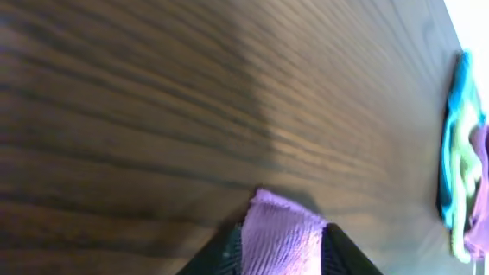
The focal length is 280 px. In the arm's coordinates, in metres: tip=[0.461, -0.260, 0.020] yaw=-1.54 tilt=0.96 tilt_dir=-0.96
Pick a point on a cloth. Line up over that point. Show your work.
Cloth: pixel (281, 242)
Where the gripper would land: (221, 220)
Gap right in the picture ~ 0.028 m
Gap up in the picture ~ -0.014 m
Picture right, in the arm's axes = (cos(yaw), sin(yaw)) = (cos(-1.54), sin(-1.54)) = (0.031, -1.000)
Picture up, in the arm's axes = (-sin(yaw), cos(yaw)) = (1.000, 0.031)
Move = gap right * picture right + gap up * picture up = 0.028 * (0.031, -1.000) + (-0.014) * (1.000, 0.031) = (-0.013, -0.028) m
New position = tip + move = (0.461, -0.260) + (-0.013, -0.028) = (0.448, -0.288) m
Length of the move = sqrt((-0.013)**2 + (-0.028)**2) = 0.031 m
Lined up to begin with (within 0.02 m)? 0.031 >= 0.02, so no
